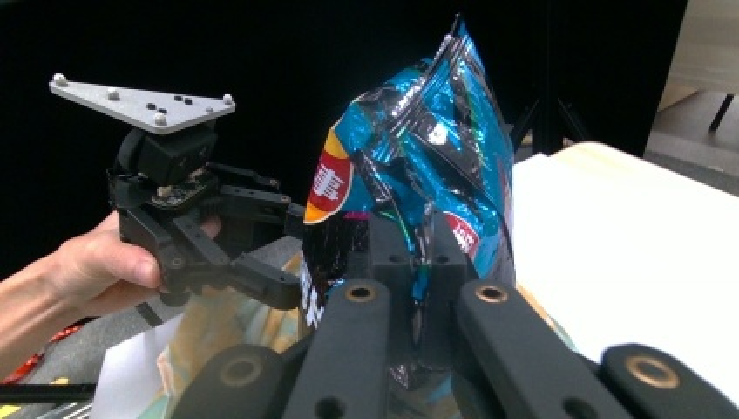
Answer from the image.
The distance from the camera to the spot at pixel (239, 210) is 26.4 centimeters.
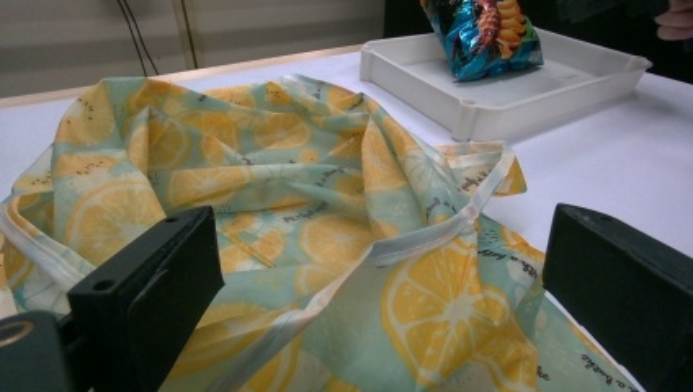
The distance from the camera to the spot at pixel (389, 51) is 45.3 centimeters.
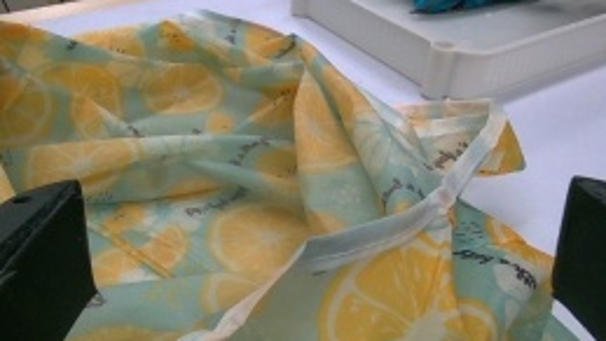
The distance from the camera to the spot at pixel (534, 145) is 31.2 centimeters.
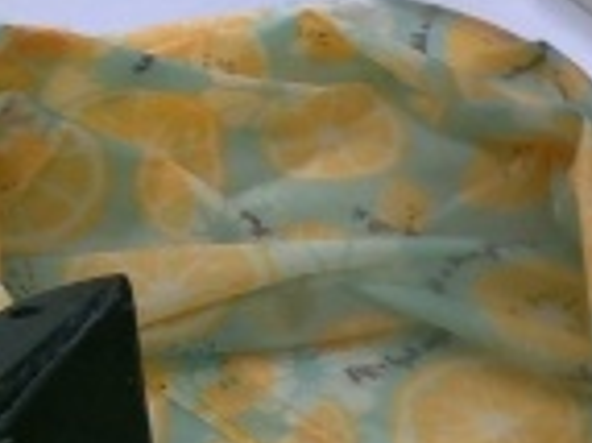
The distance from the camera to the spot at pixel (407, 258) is 23.8 centimeters.
